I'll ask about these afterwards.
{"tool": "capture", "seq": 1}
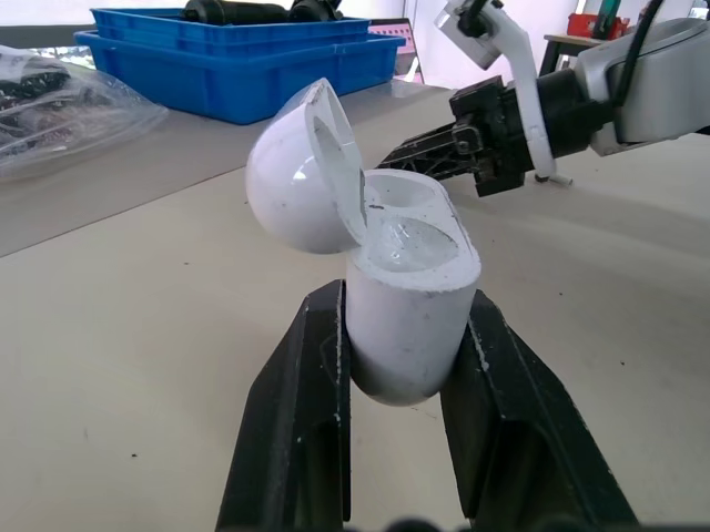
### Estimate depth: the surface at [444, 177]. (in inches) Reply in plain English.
The surface at [444, 177] lies at roughly 11.2 inches from the camera.

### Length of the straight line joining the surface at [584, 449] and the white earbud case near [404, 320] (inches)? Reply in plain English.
From the surface at [584, 449] to the white earbud case near [404, 320] it is 1.2 inches.

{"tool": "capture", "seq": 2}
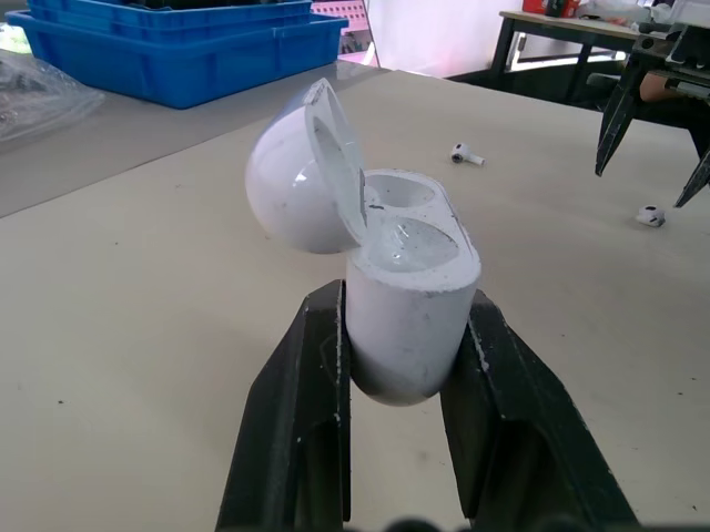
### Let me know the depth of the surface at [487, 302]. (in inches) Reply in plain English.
The estimated depth of the surface at [487, 302] from the camera is 3.2 inches.

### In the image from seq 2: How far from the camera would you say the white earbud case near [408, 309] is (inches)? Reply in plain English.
Along the camera's viewing axis, the white earbud case near [408, 309] is 2.4 inches out.

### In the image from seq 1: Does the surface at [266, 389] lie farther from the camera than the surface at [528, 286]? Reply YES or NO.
NO

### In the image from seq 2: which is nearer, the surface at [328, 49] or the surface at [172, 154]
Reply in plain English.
From the camera's viewpoint, the closer of the surface at [328, 49] and the surface at [172, 154] is the surface at [172, 154].

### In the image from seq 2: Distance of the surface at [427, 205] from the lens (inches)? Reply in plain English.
The distance between the lens and the surface at [427, 205] is 3.2 inches.

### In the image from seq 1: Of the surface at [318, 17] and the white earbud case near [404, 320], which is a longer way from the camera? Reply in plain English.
Of the pair the surface at [318, 17] and the white earbud case near [404, 320], the one farther out is the surface at [318, 17].

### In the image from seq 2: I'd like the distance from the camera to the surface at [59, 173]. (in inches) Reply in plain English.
The distance from the camera to the surface at [59, 173] is 11.4 inches.

